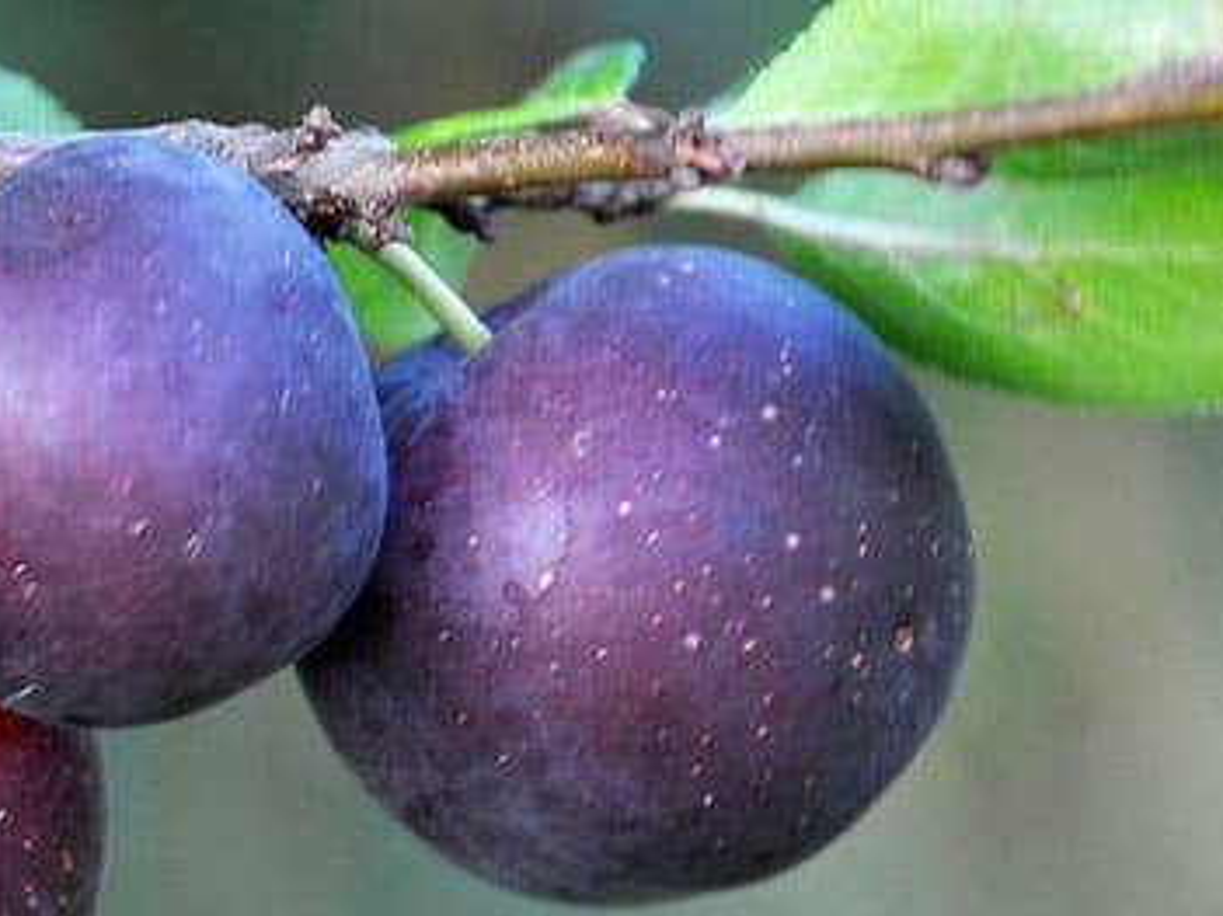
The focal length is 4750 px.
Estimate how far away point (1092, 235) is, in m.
0.279
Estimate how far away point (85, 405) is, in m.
0.238
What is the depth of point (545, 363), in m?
0.270
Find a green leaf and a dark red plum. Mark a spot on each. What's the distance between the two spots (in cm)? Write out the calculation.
Green leaf: at (1071, 280), depth ≈ 27.9 cm
Dark red plum: at (653, 583), depth ≈ 26.3 cm
Gap across the image ≈ 3.2 cm
Depth gap = 27.9 − 26.3 = 1.6 cm
Total distance = √(gap across the image² + depth gap²) = √(3.2² + 1.6²) = 3.6 cm
